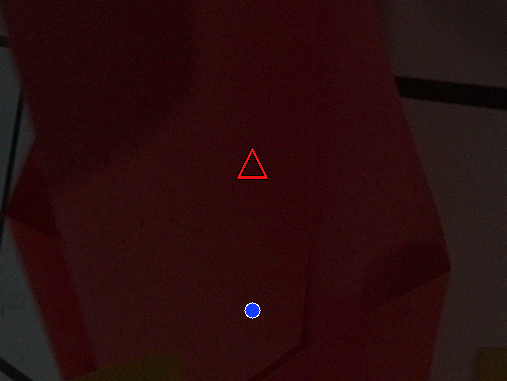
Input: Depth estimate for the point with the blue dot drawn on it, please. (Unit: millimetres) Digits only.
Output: 137
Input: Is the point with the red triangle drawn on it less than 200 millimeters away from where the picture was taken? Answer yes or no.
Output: Yes.
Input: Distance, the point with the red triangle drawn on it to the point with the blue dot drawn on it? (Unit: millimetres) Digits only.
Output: 28
